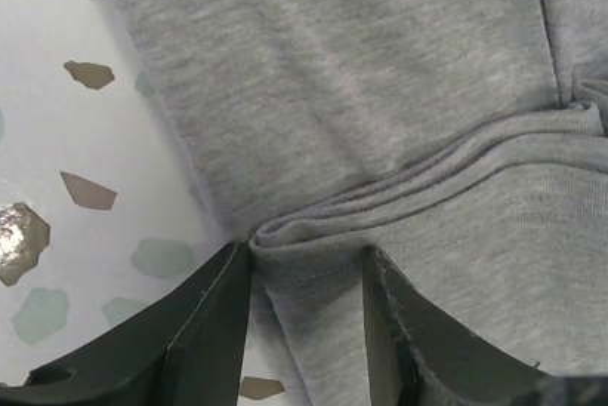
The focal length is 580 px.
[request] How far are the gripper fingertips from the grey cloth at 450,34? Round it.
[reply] 0.07 metres
